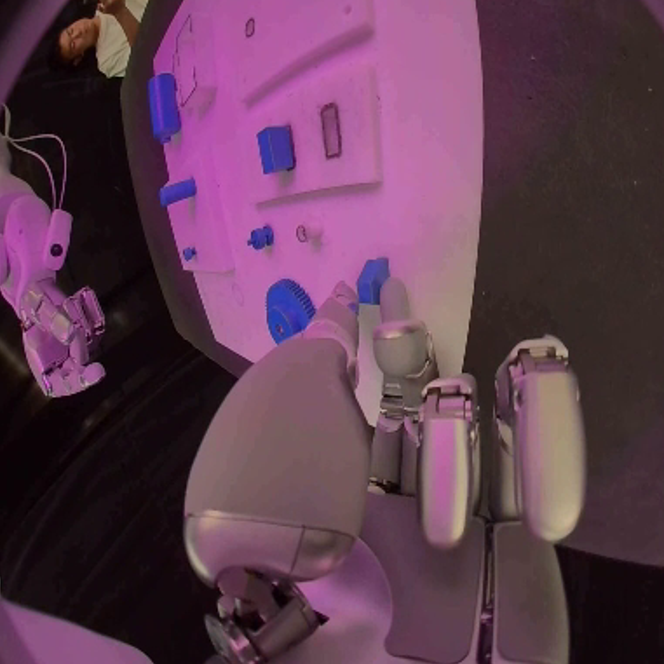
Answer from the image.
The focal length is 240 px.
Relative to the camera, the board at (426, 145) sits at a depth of 0.099m.
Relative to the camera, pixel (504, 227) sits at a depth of 0.092m.
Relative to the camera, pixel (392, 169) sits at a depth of 0.115m.
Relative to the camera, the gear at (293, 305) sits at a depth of 0.194m.
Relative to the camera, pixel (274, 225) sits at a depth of 0.189m.
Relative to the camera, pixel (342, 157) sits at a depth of 0.122m.
